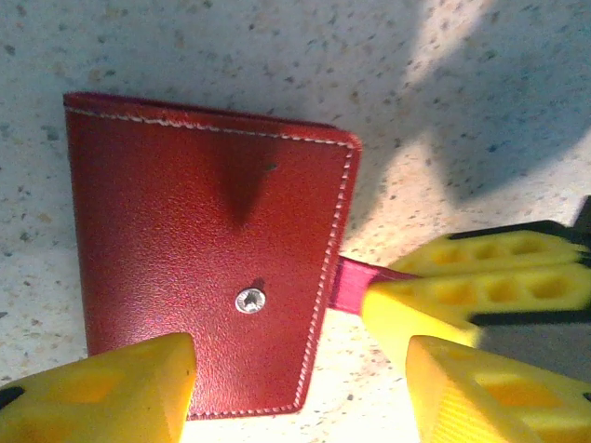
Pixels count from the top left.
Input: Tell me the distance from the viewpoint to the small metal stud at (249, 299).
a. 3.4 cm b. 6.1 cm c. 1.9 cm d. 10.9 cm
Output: d
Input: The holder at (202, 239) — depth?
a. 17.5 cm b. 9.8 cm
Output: b
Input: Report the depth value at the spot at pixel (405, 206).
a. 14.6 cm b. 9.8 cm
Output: a
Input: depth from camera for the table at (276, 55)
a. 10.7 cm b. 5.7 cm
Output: a
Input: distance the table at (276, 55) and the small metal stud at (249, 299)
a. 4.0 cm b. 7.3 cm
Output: b
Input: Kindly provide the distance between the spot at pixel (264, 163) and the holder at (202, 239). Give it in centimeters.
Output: 2.7 cm.
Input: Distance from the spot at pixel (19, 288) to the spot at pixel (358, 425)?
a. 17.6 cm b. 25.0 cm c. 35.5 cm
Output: a
